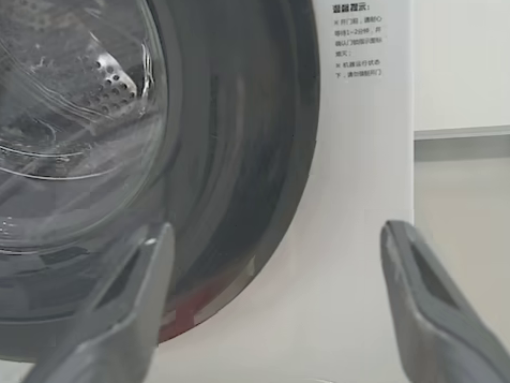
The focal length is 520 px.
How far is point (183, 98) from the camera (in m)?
0.354
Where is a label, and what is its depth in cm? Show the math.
Pixel: (360, 24)
Edges: (332, 40), (386, 40)
Size in pixels = 386 − 332 = 54 px
True size ≈ 3.5 cm
Depth = focal length × true size / size in pixels = 520 × 3.5 / 54 = 33.7 cm
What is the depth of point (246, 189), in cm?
37.4
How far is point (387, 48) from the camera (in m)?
0.342
